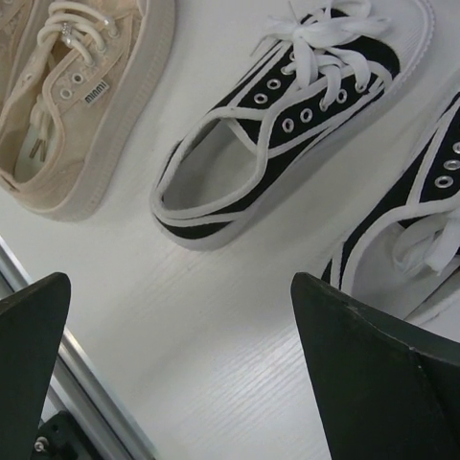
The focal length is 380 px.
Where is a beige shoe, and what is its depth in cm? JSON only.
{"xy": [85, 85], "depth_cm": 28.5}
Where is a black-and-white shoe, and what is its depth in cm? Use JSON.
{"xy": [333, 69], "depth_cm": 23.9}
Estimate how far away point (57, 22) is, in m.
0.288
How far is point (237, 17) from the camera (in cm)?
31.9
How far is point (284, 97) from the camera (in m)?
0.243
